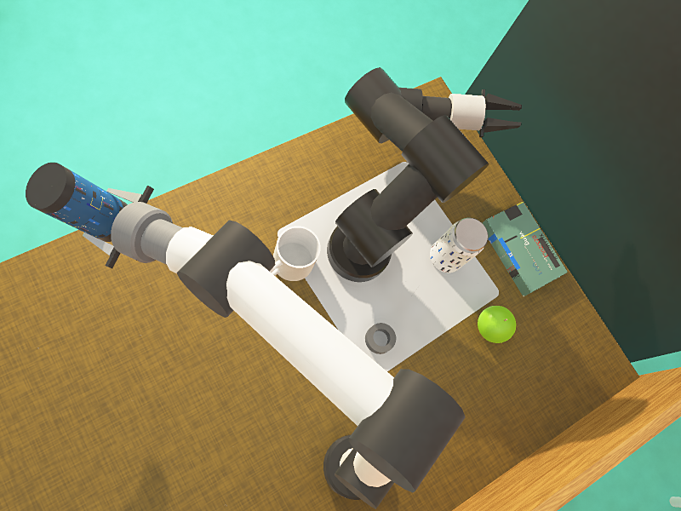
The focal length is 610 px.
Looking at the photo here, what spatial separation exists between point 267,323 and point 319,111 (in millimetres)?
1424

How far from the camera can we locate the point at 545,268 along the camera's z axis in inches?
47.34

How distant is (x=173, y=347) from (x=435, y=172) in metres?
0.534

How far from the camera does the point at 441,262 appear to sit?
1159mm

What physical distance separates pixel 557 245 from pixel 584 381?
1.421 feet

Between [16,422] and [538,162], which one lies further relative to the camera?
[538,162]

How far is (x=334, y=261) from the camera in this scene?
1124 millimetres

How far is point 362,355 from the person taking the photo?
623 mm

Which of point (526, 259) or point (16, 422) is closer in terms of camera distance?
point (16, 422)

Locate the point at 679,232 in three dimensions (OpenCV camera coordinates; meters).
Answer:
(0.654, -0.045, 1.175)

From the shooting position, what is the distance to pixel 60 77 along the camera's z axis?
184.0 centimetres

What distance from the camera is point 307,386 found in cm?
107.6

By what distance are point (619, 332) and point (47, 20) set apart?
1.871 metres

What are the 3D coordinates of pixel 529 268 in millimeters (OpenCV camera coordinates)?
(370, 26, 1196)

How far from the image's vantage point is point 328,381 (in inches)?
24.10

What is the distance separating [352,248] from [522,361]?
40.1 cm

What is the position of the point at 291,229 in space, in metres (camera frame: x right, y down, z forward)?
(-0.087, -0.046, 1.078)

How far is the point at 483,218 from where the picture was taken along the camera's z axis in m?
1.250

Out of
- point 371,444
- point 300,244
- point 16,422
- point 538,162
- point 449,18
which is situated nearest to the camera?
point 371,444

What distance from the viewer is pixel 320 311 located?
44.22 inches

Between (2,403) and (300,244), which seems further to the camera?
(300,244)

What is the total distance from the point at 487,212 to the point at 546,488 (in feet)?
1.837

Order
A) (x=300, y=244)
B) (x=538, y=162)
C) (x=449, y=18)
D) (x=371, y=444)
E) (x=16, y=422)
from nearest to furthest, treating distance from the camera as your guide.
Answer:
(x=371, y=444), (x=16, y=422), (x=300, y=244), (x=538, y=162), (x=449, y=18)
